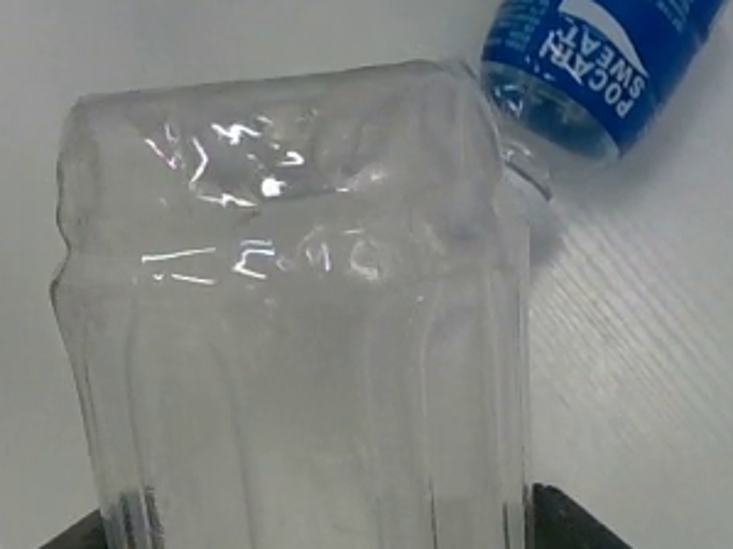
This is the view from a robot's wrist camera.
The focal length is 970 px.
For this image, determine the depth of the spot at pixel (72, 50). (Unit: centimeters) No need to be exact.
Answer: 42
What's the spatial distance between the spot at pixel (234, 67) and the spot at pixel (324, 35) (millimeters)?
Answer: 39
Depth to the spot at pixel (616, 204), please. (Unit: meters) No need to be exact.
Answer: 0.34
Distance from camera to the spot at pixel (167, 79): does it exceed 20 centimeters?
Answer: Yep.
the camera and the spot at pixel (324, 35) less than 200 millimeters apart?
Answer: Nope.
